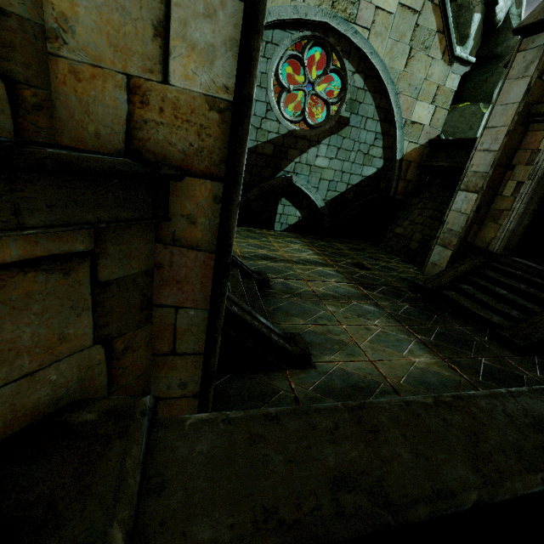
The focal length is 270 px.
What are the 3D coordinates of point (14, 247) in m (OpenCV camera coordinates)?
(-1.02, -0.10, 1.08)

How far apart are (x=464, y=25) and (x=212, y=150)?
19.4 m

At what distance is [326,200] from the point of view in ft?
36.1

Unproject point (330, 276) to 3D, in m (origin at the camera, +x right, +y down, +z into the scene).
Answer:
(1.53, 0.12, 7.14)

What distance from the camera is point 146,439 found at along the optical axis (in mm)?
1439

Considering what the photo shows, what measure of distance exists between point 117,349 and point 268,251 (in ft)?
21.8

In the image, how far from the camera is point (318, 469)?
1.49 m

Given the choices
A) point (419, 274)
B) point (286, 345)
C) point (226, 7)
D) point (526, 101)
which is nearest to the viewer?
point (226, 7)

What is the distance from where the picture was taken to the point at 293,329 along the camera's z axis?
177 inches

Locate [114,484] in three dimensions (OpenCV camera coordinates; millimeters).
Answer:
(-696, 940, 1201)

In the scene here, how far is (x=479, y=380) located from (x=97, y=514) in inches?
196

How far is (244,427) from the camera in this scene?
1.63 meters

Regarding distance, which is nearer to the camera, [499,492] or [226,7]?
[226,7]

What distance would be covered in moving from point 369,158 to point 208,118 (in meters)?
10.8

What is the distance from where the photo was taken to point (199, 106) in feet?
4.69

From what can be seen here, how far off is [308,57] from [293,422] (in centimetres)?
1717

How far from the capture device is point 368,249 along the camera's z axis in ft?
35.7

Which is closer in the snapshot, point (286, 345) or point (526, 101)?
point (286, 345)

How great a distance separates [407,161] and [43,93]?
12.4m

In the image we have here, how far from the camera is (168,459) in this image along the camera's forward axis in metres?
1.39

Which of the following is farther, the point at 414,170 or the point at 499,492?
the point at 414,170

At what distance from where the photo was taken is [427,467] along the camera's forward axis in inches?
63.6

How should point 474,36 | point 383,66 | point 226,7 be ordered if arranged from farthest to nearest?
point 474,36
point 383,66
point 226,7
